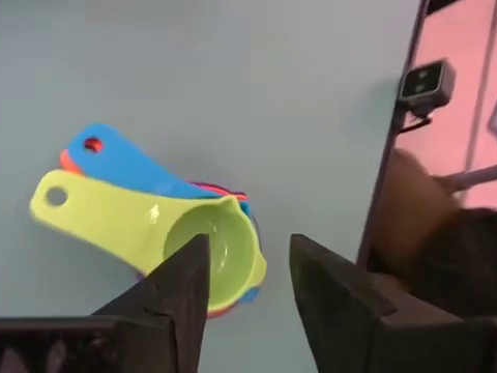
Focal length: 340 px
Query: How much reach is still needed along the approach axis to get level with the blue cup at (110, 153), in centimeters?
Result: 8.1 cm
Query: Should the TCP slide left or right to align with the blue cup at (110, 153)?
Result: left
